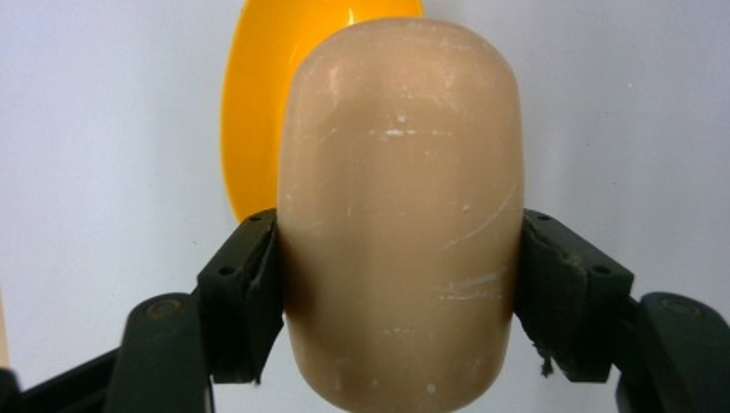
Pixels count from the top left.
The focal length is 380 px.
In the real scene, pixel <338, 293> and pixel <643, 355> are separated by 2.1 in, point to point.
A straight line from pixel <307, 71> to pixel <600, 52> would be 5.9 in long.
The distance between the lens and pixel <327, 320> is 3.2 in.
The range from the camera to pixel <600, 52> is 6.5 in.
